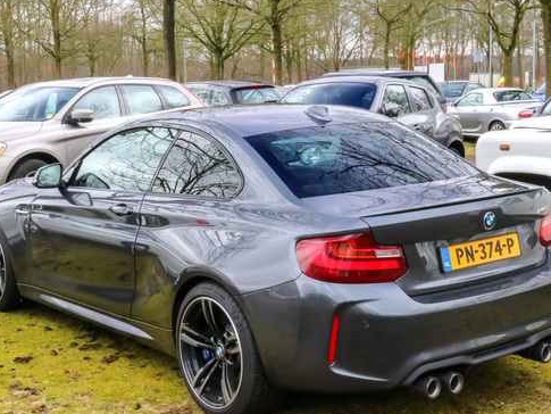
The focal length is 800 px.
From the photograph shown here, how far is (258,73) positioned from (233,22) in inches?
660

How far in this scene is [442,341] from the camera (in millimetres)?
3386

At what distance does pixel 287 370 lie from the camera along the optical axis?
3.44m

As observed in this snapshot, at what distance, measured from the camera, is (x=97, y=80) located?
10.9 meters

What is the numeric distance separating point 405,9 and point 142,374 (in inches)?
1444

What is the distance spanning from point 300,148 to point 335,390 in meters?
1.26

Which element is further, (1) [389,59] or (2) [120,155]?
(1) [389,59]

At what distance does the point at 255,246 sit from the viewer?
357cm

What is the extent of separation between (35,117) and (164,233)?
6.82 meters

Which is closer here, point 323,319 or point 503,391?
point 323,319

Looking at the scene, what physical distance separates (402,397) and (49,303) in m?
2.45

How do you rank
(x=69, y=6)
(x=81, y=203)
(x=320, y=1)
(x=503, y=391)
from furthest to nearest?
(x=69, y=6), (x=320, y=1), (x=81, y=203), (x=503, y=391)

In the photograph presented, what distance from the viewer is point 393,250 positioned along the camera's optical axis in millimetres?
3353

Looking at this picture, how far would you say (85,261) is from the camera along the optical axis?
473 cm

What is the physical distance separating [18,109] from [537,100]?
16.3m

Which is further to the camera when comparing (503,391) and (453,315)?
(503,391)

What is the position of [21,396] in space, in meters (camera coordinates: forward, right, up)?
(4.21, -1.34, -0.99)

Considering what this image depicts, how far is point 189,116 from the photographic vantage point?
4.57m

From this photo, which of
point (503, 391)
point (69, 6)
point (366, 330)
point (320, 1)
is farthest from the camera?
point (69, 6)

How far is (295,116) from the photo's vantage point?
4418 mm

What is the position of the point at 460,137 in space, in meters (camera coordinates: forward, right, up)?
(12.28, 2.86, 1.08)

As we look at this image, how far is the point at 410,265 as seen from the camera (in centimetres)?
338

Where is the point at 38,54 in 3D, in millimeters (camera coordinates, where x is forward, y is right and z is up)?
(40953, -12236, 7874)
